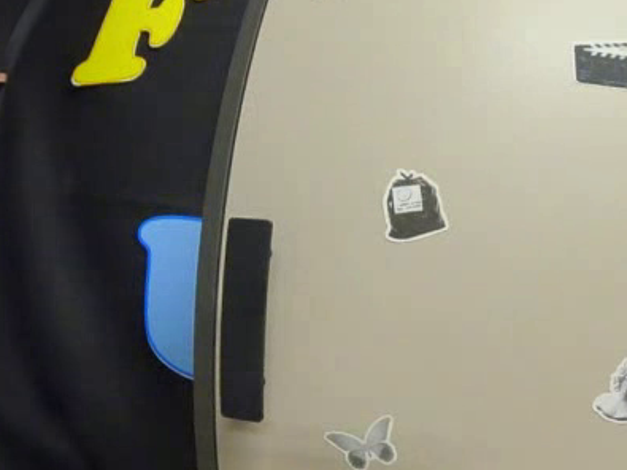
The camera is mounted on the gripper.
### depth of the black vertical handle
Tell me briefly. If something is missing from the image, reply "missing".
The camera is 33.2 cm from the black vertical handle.

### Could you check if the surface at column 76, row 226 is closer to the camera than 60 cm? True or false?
False

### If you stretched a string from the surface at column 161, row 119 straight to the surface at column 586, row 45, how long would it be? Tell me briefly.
Close to 86.0 cm.

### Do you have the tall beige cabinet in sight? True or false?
True

